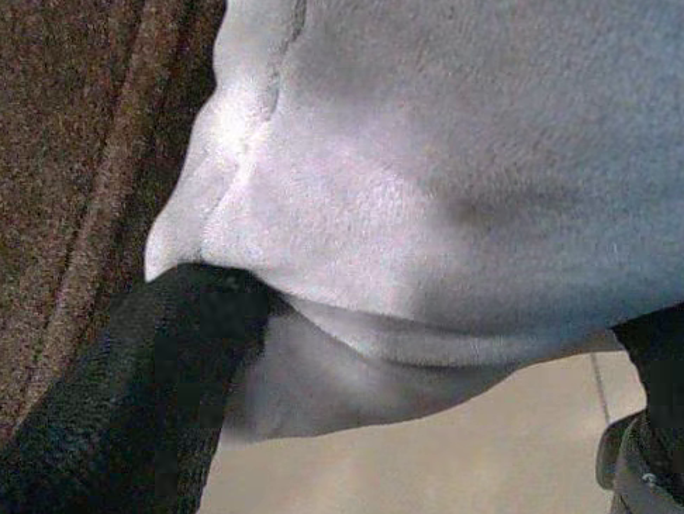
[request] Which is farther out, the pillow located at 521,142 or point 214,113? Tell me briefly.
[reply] Point 214,113, I'd say.
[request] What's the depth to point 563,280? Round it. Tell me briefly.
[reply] About 7 centimeters.
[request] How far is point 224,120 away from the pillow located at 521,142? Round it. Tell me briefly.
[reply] My estimate is 4 centimeters.
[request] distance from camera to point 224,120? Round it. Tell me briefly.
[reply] About 8 centimeters.
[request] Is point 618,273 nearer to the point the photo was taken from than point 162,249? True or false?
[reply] True
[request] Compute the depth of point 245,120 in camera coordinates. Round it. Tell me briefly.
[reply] Looks like 8 centimeters.
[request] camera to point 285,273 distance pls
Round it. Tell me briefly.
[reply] The camera is 8 centimeters from point 285,273.
